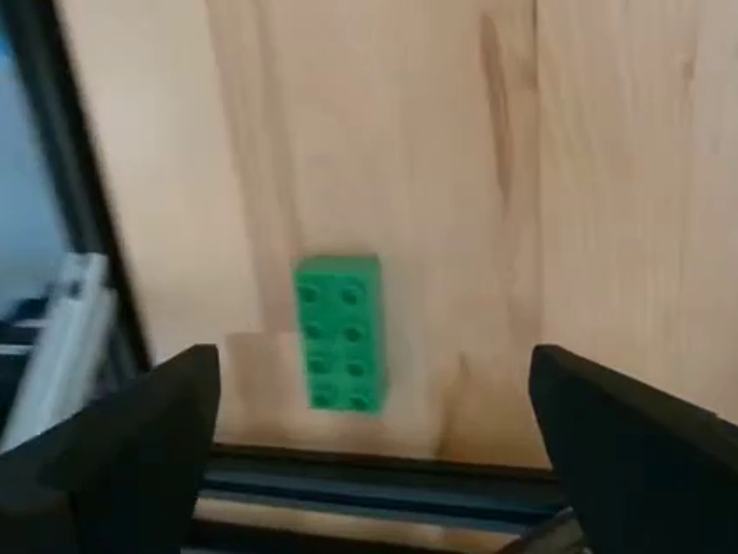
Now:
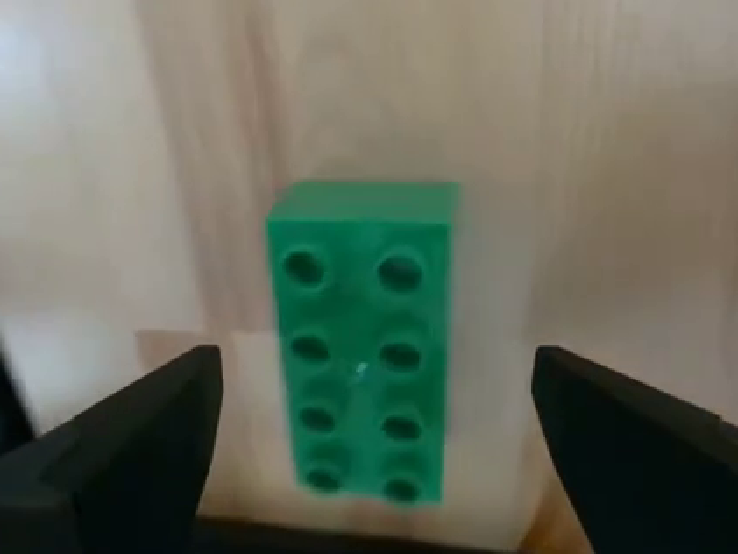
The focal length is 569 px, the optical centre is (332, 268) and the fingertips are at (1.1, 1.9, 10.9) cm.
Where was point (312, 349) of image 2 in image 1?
[313, 332]
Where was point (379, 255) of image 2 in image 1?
[341, 289]
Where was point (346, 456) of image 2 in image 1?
[331, 387]
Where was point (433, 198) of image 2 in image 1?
[369, 265]
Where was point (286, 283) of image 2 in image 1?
[302, 303]
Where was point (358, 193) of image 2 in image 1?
[336, 263]
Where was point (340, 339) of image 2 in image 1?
[326, 328]
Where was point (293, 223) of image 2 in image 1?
[308, 275]
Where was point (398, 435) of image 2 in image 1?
[354, 374]
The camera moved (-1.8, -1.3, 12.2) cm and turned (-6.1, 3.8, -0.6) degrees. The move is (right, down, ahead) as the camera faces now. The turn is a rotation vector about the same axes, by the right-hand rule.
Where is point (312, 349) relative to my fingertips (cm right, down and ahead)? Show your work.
In image 1: (313, 332)
Lens distortion: small
With the camera's turn undone = (313, 332) rotated by (6.1, -3.8, 0.6) degrees = (275, 271)
Parallax in y = 271 - 349 = -78 px
Pixels from centre = 271 - 268 = 3 px
Depth = (focal length * move down - pixels from centre * move ahead) / parallax = (569 * (-1.3) - 3 * 12.2) / (-78) = (-739.7 - 36.6) / (-78) = -776.3 / (-78) = 10.0 cm
Right of the camera = (x - centre x) * depth / focal length = (312 - 332) * 10.0 / 569 = -0.4 cm
Down from the camera = (y - centre y) * depth / focal length = (349 - 268) * 10.0 / 569 = 1.4 cm
Offset = (right, down, depth) - fingertips = (-0.4, 1.4, 10.0) - (1.1, 1.9, 10.9) = (-1.5, -0.5, -0.9) cm
Would the fingertips close on that exact spot? yes
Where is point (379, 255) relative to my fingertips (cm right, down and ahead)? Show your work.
In image 1: (341, 289)
Lens distortion: small
With the camera's turn undone = (341, 289) rotated by (6.1, -3.8, 0.6) degrees = (303, 228)
Parallax in x = 303 - 379 = -76 px
Pixels from centre = 303 - 332 = -29 px
Depth = (focal length * move right - pixels from centre * move ahead) / parallax = (569 * (-1.8) - (-29) * 12.2) / (-76) = (-1024.2 - (-353.8)) / (-76) = -670.4 / (-76) = 8.8 cm
Right of the camera = (x - centre x) * depth / focal length = (379 - 332) * 8.8 / 569 = 0.7 cm
Down from the camera = (y - centre y) * depth / focal length = (255 - 268) * 8.8 / 569 = -0.2 cm
Offset = (right, down, depth) - fingertips = (0.7, -0.2, 8.8) - (1.1, 1.9, 10.9) = (-0.4, -2.1, -2.1) cm
Would the fingertips close on that exact spot? no
